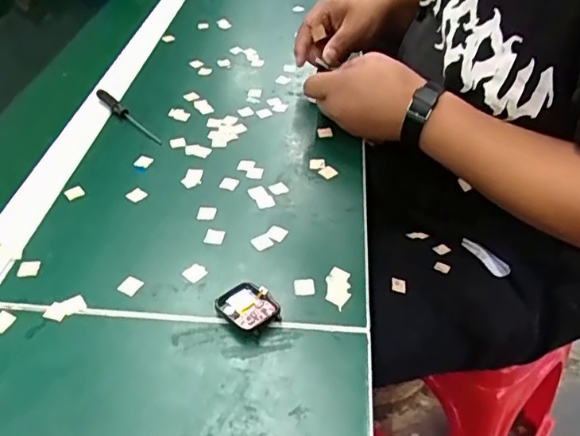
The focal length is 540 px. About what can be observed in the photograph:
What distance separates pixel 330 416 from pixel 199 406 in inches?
3.44

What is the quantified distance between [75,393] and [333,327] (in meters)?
0.186

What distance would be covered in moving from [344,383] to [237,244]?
158mm

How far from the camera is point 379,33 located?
2.223 ft

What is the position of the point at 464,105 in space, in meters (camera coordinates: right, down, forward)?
(0.171, -0.110, 0.529)

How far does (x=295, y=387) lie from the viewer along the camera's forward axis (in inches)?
14.50

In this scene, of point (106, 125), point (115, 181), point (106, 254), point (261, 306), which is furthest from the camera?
point (106, 125)

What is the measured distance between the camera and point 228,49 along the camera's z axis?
29.84 inches

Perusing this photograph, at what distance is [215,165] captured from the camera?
0.560 m

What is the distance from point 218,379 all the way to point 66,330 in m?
0.124

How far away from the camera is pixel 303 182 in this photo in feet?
1.779

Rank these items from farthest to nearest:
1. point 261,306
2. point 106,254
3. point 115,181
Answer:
point 115,181
point 106,254
point 261,306

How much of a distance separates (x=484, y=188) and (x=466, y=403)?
1.259 ft

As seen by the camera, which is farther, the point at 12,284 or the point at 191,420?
the point at 12,284

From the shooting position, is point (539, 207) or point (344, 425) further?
point (539, 207)

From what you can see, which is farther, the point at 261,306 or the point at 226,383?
the point at 261,306

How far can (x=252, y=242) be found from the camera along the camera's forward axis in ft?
1.555

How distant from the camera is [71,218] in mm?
501

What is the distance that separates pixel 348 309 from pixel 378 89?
233 mm

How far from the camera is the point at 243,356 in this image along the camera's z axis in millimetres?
386

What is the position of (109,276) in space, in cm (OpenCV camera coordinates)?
(-14.9, 4.8, 44.5)

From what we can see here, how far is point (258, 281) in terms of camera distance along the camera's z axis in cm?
44.0

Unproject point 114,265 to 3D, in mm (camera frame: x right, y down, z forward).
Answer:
(-148, 40, 454)
